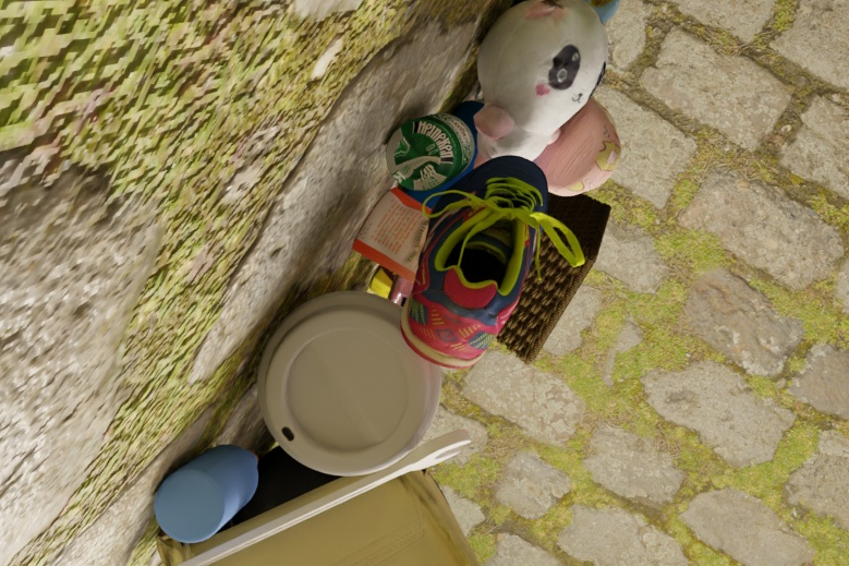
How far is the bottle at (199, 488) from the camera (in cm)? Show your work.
Opposite edges: (158, 526), (257, 458)
Physical size across the line of sight ≈ 8.5 cm
Apparent size = √((257 − 158)² + (526 − 458)²) = 120 px
Focal length ≈ 1000 px
Distance from the camera = focal length × physical size / apparent size = 1000 × 8.5 / 120 = 70.8 cm
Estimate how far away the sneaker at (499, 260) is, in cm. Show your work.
Opposite edges: (401, 328), (547, 194)
Physical size across the line of sight ≈ 14.7 cm
Apparent size = √((547 − 401)² + (328 − 194)²) = 198 px
Distance from the camera = focal length × physical size / apparent size = 1000 × 14.7 / 198 = 74.2 cm
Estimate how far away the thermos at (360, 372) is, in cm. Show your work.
Opposite edges: (256, 383), (442, 383)
Physical size across the line of sight ≈ 14.8 cm
Apparent size = 442 − 256 = 186 px
Distance from the camera = focal length × physical size / apparent size = 1000 × 14.8 / 186 = 79.6 cm
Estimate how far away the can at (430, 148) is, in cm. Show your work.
Opposite edges: (385, 152), (475, 152)
Physical size across the line of sight ≈ 6.8 cm
Apparent size = 475 − 385 = 90 px
Distance from the camera = focal length × physical size / apparent size = 1000 × 6.8 / 90 = 75.6 cm
